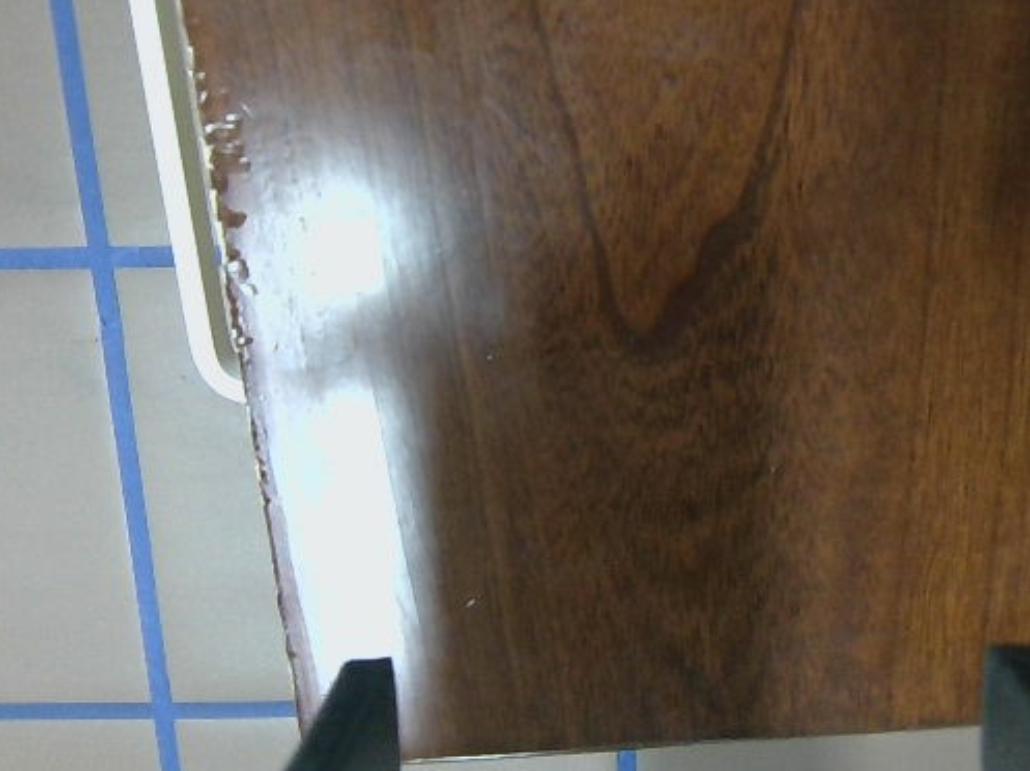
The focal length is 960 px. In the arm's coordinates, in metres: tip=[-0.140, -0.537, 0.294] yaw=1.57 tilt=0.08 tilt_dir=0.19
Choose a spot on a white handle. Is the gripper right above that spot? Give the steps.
White handle: at (170, 139)
Going straight down, the gripper lands at: (653, 483)
Offset right in the image ≈ -0.137 m
Offset up in the image ≈ 0.091 m
Image right, in the arm's axes = (cos(yaw), sin(yaw)) = (cos(1.57), sin(1.57)) = (0.001, 1.000)
Image up, in the arm's axes = (-sin(yaw), cos(yaw)) = (-1.000, 0.001)
Move = offset right × image right + offset up × image up = -0.137 × (0.001, 1.000) + 0.091 × (-1.000, 0.001) = (-0.091, -0.137) m
New position = tip + move = (-0.140, -0.537) + (-0.091, -0.137) = (-0.231, -0.674) m
Distance to move = √((-0.091)² + (-0.137)²) = 0.164 m
Lined up (within 0.02 m)? 0.164 ≥ 0.02, so no
